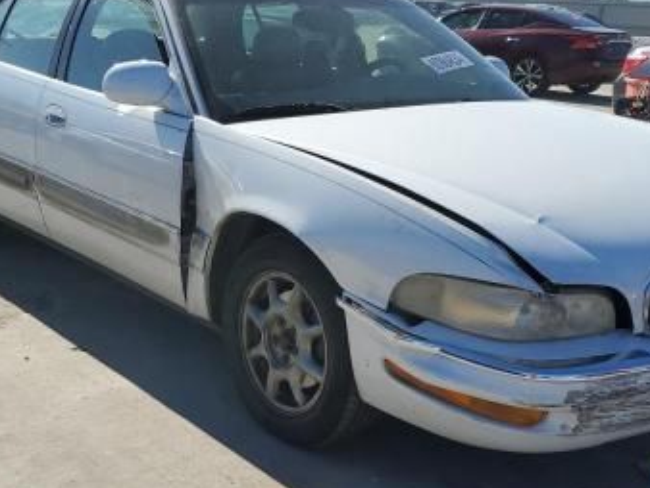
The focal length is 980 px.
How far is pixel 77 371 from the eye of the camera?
158 inches

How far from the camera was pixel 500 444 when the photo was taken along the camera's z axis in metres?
2.79

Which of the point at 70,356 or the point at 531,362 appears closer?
the point at 531,362

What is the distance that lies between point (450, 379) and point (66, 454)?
142 cm

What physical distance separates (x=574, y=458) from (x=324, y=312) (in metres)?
1.09

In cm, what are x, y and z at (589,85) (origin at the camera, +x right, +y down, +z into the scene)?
(412, -247, 1522)

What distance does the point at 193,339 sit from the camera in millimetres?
4381

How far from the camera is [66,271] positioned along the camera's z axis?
5.35 metres

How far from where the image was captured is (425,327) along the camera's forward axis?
2799 mm

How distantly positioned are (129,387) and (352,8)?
1920 millimetres

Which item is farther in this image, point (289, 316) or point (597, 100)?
point (597, 100)

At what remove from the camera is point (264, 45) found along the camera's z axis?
3935 mm

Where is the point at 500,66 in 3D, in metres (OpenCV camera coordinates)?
(0.86, -0.87, 4.75)

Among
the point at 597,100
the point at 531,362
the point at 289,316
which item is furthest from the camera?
the point at 597,100

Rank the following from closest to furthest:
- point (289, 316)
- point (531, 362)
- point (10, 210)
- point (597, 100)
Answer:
point (531, 362) < point (289, 316) < point (10, 210) < point (597, 100)

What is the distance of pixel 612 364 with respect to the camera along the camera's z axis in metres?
2.67

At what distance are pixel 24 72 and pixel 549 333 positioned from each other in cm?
310

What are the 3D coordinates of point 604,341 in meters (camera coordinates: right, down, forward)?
(0.78, 0.27, 2.74)

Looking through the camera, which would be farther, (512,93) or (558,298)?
(512,93)

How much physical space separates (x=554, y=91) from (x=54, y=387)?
1425 centimetres

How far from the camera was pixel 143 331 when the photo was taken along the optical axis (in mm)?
4478

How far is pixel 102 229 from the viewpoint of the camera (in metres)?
4.12

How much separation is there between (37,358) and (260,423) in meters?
1.20
